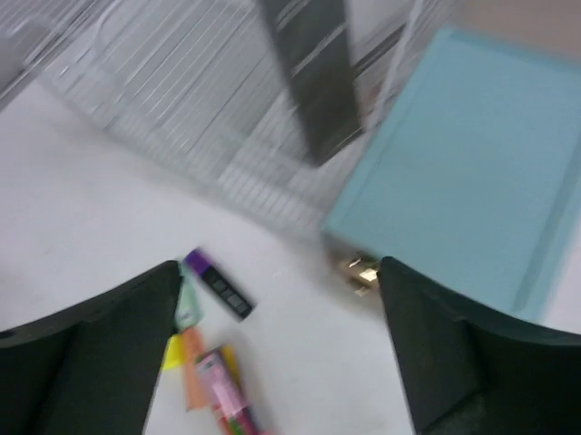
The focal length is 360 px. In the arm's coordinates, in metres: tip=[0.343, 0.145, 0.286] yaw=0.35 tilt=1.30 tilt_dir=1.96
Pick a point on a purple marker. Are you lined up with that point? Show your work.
Purple marker: pixel (196, 260)
Spot straight below the gripper: (328, 337)
Offset right in the image: about -0.152 m
Offset up in the image: about 0.091 m
Image right, in the arm's axes = (cos(yaw), sin(yaw)) = (cos(0.35), sin(0.35)) = (0.939, 0.343)
Image up, in the arm's axes = (-sin(yaw), cos(yaw)) = (-0.343, 0.939)
Move = offset right * image right + offset up * image up = -0.152 * (0.939, 0.343) + 0.091 * (-0.343, 0.939) = (-0.174, 0.033) m
Target = tip + move = (0.343, 0.145) + (-0.174, 0.033) = (0.169, 0.178) m
Length of the move = sqrt((-0.174)^2 + 0.033^2) = 0.177 m
Lined up (within 0.02 m)? 0.177 >= 0.02, so no
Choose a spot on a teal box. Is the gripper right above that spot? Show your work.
Teal box: pixel (463, 190)
Spot straight below the gripper: (328, 337)
Offset right in the image: about 0.120 m
Offset up in the image: about 0.088 m
Image right, in the arm's axes = (cos(yaw), sin(yaw)) = (cos(0.35), sin(0.35)) = (0.939, 0.343)
Image up, in the arm's axes = (-sin(yaw), cos(yaw)) = (-0.343, 0.939)
Move = offset right * image right + offset up * image up = 0.120 * (0.939, 0.343) + 0.088 * (-0.343, 0.939) = (0.082, 0.124) m
Target = tip + move = (0.343, 0.145) + (0.082, 0.124) = (0.425, 0.269) m
Length of the move = sqrt(0.082^2 + 0.124^2) = 0.149 m
Lined up (within 0.02 m)? 0.149 >= 0.02, so no
